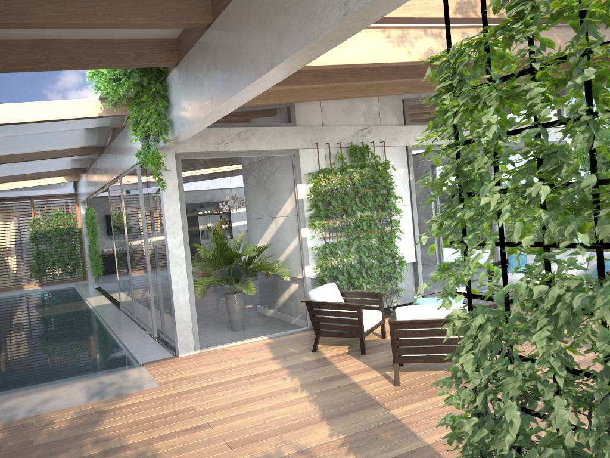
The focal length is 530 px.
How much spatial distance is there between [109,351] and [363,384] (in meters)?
4.47

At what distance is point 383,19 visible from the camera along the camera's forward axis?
4.13 meters

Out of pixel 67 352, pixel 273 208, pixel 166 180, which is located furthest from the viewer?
pixel 67 352

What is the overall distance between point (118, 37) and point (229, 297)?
3576 millimetres

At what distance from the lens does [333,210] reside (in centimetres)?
782

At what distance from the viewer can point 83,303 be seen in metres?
13.5

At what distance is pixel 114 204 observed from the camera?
35.8 ft

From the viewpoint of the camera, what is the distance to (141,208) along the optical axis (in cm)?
822

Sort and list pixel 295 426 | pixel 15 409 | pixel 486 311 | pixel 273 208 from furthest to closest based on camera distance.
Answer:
pixel 273 208 > pixel 15 409 > pixel 295 426 > pixel 486 311

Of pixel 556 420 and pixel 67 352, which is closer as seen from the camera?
pixel 556 420

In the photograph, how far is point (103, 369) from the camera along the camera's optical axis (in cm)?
695

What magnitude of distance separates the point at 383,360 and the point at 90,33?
14.8 ft

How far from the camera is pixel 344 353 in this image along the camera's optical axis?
632cm

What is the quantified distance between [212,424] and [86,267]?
605 inches

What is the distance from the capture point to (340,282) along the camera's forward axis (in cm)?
770

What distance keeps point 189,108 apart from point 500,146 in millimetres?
3961

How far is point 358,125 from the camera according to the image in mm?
8224

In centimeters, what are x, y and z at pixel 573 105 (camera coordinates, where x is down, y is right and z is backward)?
(-39, 85, -167)

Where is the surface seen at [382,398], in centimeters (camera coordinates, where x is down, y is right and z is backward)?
(153, 70, -476)

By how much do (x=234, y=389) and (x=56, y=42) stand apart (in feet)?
12.5

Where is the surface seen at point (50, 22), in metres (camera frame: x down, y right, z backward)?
(-1.54, -1.90, -3.95)

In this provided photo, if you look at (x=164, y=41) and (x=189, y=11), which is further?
(x=164, y=41)

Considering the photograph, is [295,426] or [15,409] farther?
[15,409]
